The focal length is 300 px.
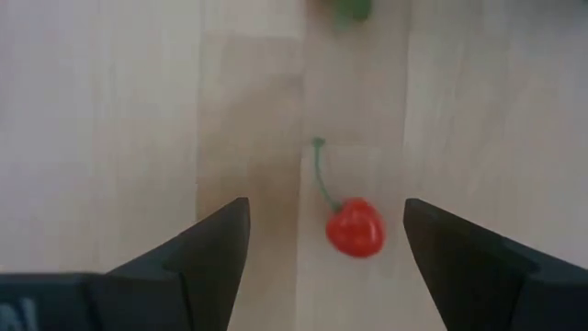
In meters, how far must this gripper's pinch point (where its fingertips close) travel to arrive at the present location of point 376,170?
0.047

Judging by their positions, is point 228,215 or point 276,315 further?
point 276,315

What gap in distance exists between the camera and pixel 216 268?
79mm

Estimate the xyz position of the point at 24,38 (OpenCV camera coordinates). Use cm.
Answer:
(-12.0, -5.6, 13.2)

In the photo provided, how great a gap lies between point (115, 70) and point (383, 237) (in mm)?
142

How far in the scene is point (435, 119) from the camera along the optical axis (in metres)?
0.142

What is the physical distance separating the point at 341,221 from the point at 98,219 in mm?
112

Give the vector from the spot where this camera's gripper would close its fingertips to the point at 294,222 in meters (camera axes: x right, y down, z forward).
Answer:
(-0.010, 0.009, 0.033)

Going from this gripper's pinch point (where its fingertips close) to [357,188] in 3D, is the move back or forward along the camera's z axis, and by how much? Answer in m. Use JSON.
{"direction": "forward", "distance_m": 0.034}

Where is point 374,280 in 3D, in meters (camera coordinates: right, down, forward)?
(0.039, 0.057, 0.146)

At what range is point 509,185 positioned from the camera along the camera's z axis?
146 millimetres

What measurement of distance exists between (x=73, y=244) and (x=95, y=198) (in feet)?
0.080

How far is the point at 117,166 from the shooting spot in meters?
0.137

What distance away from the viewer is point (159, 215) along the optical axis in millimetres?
139

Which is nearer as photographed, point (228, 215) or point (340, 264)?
point (228, 215)

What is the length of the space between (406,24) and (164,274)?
0.142 meters

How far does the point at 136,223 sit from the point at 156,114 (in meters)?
0.052

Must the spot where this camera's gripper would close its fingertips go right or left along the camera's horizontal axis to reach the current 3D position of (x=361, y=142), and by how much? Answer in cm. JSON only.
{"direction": "right", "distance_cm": 2.1}

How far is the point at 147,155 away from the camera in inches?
5.41

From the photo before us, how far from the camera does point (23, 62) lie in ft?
0.435

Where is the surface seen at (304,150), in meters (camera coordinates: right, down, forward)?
(0.005, -0.007, 0.140)

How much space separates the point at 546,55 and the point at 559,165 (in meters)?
0.054

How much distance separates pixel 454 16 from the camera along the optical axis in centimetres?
13.9

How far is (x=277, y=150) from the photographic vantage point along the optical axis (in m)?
0.140
